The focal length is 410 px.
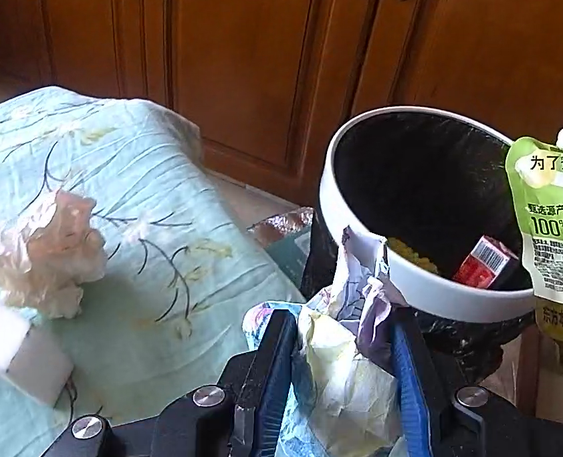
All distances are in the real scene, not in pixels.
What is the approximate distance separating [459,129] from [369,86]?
0.320 metres

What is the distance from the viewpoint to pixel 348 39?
0.589 m

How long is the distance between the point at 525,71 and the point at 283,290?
1.667ft

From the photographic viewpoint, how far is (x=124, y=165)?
28.9 centimetres

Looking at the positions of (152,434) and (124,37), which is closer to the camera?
(152,434)

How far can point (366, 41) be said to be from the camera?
579mm

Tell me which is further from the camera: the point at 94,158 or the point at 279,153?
the point at 279,153

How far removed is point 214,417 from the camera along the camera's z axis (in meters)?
0.077

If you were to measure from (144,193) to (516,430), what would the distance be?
25.8 centimetres

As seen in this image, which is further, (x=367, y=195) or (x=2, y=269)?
(x=367, y=195)

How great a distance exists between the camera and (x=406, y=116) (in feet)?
1.109

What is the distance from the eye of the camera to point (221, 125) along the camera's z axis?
0.833m

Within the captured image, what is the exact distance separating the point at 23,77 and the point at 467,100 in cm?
123.9

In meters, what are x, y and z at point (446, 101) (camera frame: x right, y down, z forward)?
(0.254, -0.201, 0.588)

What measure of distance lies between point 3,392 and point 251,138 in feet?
2.310

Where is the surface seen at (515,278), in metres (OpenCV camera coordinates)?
(0.199, 0.045, 0.311)

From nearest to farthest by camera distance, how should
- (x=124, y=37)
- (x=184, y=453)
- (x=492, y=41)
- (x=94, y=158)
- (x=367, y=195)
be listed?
(x=184, y=453) → (x=94, y=158) → (x=367, y=195) → (x=492, y=41) → (x=124, y=37)

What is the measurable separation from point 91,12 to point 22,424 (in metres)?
0.893

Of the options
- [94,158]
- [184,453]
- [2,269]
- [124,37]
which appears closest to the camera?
[184,453]

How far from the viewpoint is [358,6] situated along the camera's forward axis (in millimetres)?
543

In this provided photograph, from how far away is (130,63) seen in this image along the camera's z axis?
2.698ft

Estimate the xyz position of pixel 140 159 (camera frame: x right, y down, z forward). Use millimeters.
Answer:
(-106, -50, 292)

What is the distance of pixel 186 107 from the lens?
842mm
